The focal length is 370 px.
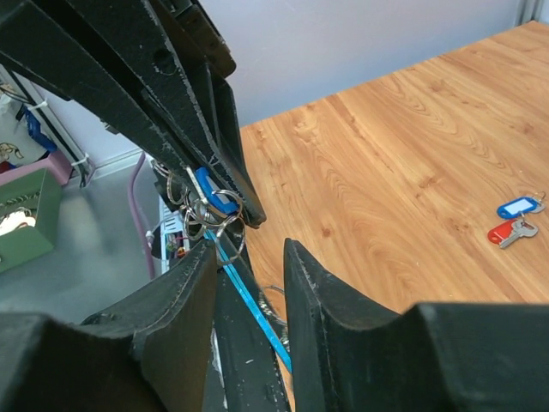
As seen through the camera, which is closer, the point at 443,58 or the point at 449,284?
the point at 449,284

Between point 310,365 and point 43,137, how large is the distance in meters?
0.803

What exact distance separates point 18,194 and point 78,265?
28.7cm

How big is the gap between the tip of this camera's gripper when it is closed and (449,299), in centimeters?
35.7

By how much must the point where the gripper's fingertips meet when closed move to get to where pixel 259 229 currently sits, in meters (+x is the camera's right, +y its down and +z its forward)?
(-0.008, 0.019, 0.413)

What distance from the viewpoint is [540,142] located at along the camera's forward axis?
21.81 inches

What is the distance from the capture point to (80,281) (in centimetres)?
56.6

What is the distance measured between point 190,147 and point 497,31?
94.5 cm

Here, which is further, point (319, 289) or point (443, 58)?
point (443, 58)

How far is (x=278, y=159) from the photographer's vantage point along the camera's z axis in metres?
0.670

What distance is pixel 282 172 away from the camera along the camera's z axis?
64.4 centimetres

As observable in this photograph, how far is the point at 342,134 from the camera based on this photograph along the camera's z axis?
0.678m

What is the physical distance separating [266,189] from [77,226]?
366 mm

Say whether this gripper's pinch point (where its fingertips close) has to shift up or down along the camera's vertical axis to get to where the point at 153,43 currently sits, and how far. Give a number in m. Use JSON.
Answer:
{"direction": "up", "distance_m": 0.075}

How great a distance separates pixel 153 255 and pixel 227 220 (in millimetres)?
456

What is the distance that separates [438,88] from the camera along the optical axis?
0.705 meters

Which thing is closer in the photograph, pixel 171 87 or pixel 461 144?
pixel 171 87

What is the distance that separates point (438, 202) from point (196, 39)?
1.463 ft

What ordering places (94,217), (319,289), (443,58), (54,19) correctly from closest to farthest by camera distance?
(319,289)
(54,19)
(94,217)
(443,58)

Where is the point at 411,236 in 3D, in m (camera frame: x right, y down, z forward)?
(0.177, 0.040, 0.493)

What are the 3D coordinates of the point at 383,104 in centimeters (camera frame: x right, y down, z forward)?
(20.5, -19.3, 71.3)

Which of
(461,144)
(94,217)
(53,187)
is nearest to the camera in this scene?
(461,144)

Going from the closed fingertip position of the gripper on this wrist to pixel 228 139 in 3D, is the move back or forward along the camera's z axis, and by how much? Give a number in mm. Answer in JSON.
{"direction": "forward", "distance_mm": 38}

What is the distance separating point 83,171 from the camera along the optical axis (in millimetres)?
770

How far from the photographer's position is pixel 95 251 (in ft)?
1.990

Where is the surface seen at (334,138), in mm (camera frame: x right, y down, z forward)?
(108, -122, 675)

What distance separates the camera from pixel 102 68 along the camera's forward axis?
12.7 centimetres
